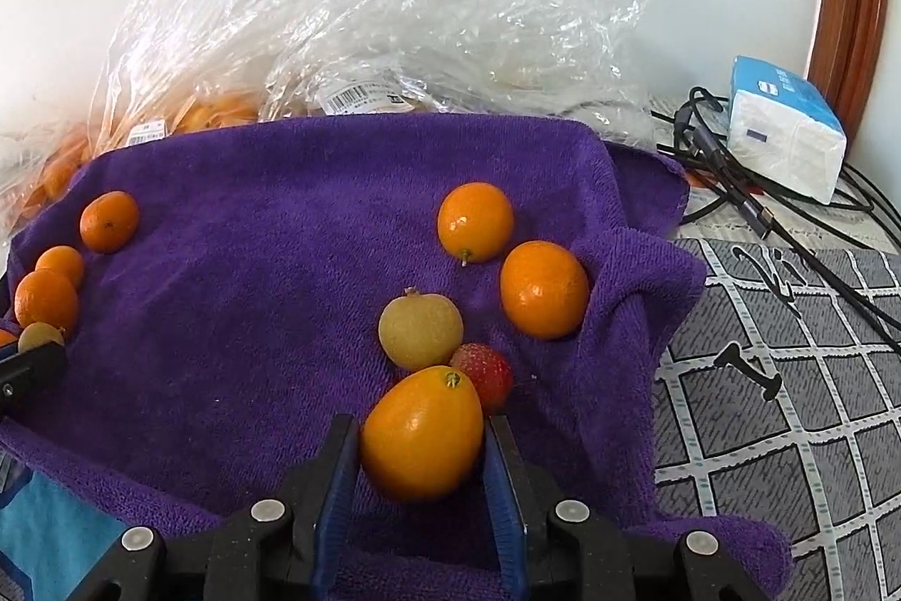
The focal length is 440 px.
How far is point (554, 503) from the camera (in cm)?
8.0
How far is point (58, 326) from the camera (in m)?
0.166
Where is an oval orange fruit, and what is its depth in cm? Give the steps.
Location: (545, 289)
Edges: (544, 241), (544, 339)
Size in the image = 339 - 241 = 98 px
Physical size ~ 3.3 cm
Depth = focal length * physical size / size in the image = 440 * 3.3 / 98 = 14.8 cm
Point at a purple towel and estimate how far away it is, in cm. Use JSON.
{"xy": [228, 331], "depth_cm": 16.8}
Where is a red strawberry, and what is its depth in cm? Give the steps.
Location: (477, 360)
Edges: (464, 343), (505, 400)
Size in the image = sqrt((505 - 464)**2 + (400 - 343)**2) = 70 px
Physical size ~ 2.1 cm
Depth = focal length * physical size / size in the image = 440 * 2.1 / 70 = 13.2 cm
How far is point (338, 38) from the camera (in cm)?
25.6
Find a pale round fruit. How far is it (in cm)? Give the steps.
Location: (418, 328)
Edges: (396, 363), (444, 295)
Size in the image = sqrt((444 - 396)**2 + (363 - 295)**2) = 83 px
Physical size ~ 2.7 cm
Depth = focal length * physical size / size in the image = 440 * 2.7 / 83 = 14.3 cm
